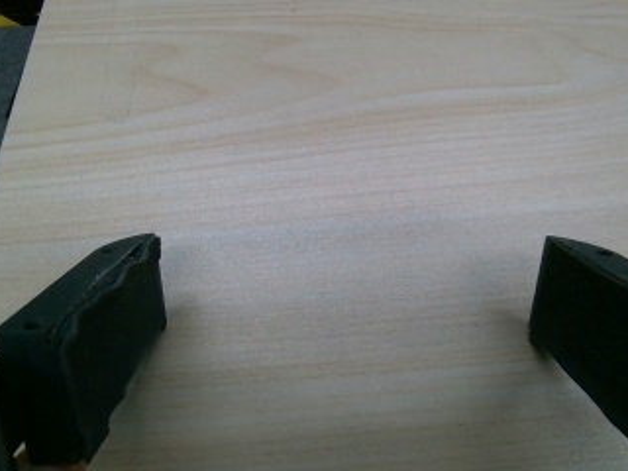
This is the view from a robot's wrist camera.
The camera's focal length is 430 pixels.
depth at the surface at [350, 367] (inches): 3.7
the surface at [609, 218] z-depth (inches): 4.4
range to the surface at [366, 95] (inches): 5.2
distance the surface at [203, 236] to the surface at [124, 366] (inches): 1.7
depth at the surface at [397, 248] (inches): 4.2
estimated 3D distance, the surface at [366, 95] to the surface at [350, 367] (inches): 3.3
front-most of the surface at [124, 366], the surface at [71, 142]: surface at [124, 366]
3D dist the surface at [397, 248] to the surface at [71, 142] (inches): 3.8
